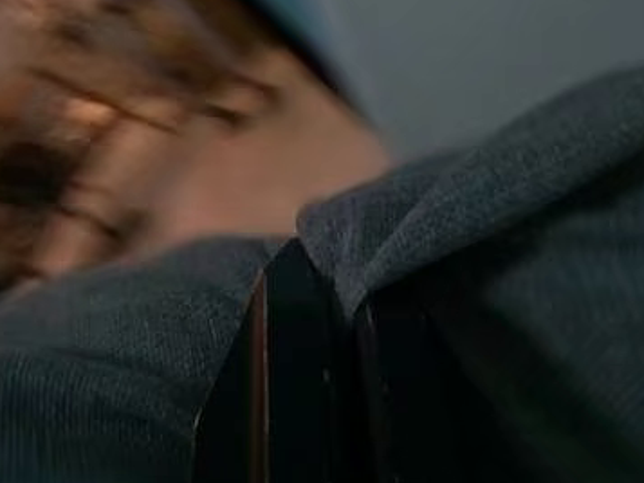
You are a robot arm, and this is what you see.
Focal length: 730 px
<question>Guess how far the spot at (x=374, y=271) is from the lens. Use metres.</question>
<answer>The spot at (x=374, y=271) sits about 0.09 metres away.</answer>
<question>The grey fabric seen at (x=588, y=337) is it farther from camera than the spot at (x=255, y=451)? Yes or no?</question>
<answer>Yes.</answer>
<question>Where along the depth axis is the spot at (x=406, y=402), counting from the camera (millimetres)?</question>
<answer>Maybe 75 millimetres.</answer>
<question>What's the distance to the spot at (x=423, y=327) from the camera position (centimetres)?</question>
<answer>Roughly 8 centimetres from the viewpoint.</answer>
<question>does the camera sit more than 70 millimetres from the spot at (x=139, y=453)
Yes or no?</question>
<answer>Yes.</answer>
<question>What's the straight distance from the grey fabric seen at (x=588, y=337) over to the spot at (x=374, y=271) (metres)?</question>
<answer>They're about 0.03 metres apart.</answer>
